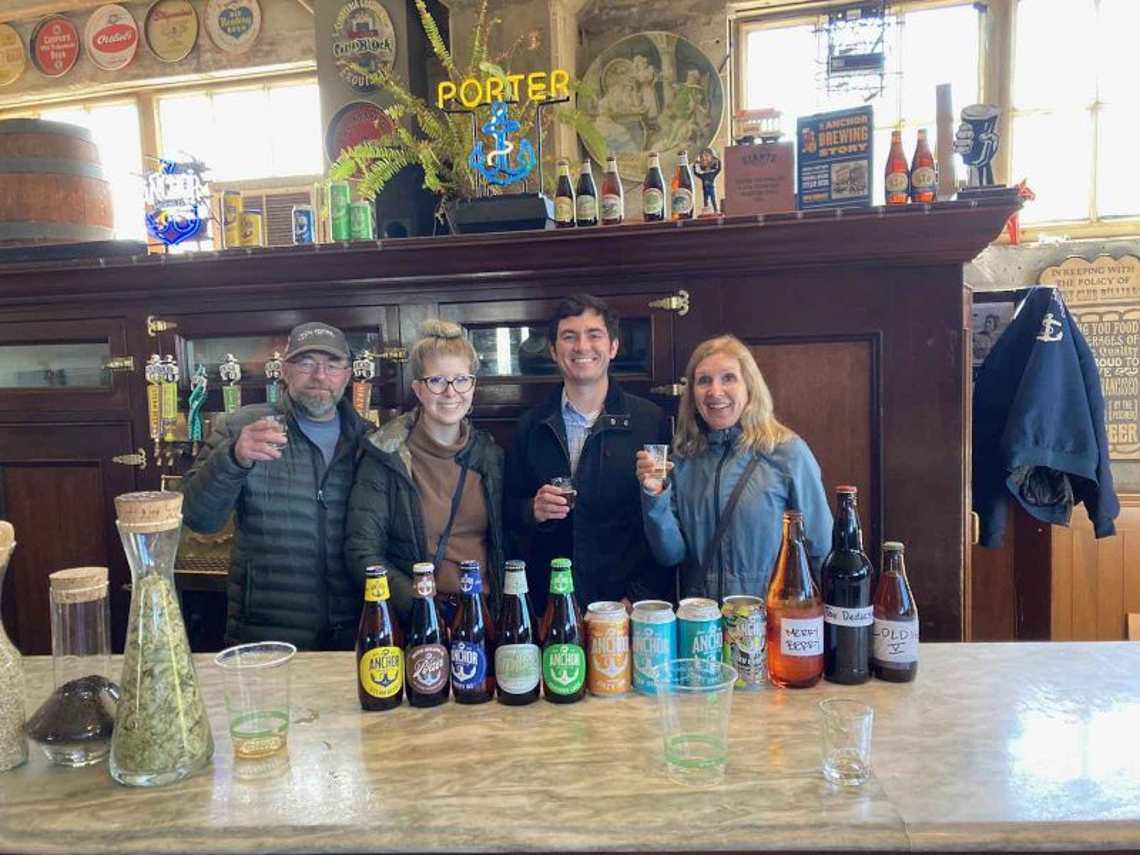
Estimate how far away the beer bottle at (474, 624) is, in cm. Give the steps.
Opposite edges: (471, 561), (471, 704)
True size ~ 23.6 cm
Size in pixels = 704 - 561 = 143 px
Focal length ~ 810 px
Depth = focal length * true size / size in pixels = 810 * 23.6 / 143 = 133.7 cm
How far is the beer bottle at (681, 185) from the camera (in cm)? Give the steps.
Opposite edges: (682, 150), (683, 220)
True size ~ 21.3 cm
Size in pixels = sqrt((683 - 682)**2 + (220 - 150)**2) = 70 px
Depth = focal length * true size / size in pixels = 810 * 21.3 / 70 = 246.5 cm
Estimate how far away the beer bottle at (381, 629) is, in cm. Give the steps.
Opposite edges: (381, 565), (380, 710)
True size ~ 23.5 cm
Size in pixels = sqrt((381 - 380)**2 + (710 - 565)**2) = 145 px
Depth = focal length * true size / size in pixels = 810 * 23.5 / 145 = 131.3 cm
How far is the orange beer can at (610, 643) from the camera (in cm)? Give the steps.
Opposite edges: (607, 601), (610, 696)
True size ~ 15.7 cm
Size in pixels = sqrt((610 - 607)**2 + (696 - 601)**2) = 95 px
Depth = focal length * true size / size in pixels = 810 * 15.7 / 95 = 133.9 cm
